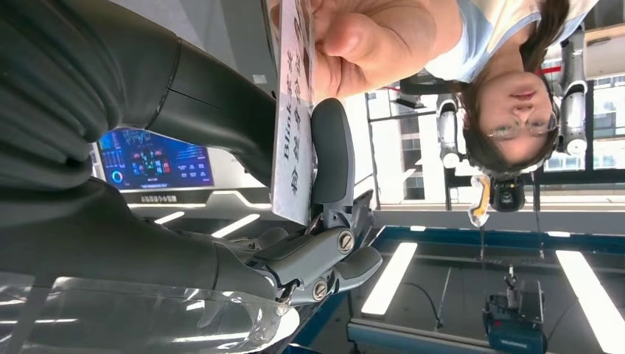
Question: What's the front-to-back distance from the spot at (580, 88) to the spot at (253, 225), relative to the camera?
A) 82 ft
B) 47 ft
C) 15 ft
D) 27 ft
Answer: C

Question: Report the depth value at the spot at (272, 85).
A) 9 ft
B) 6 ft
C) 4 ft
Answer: C

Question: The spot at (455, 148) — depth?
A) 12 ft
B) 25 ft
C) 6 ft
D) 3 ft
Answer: C

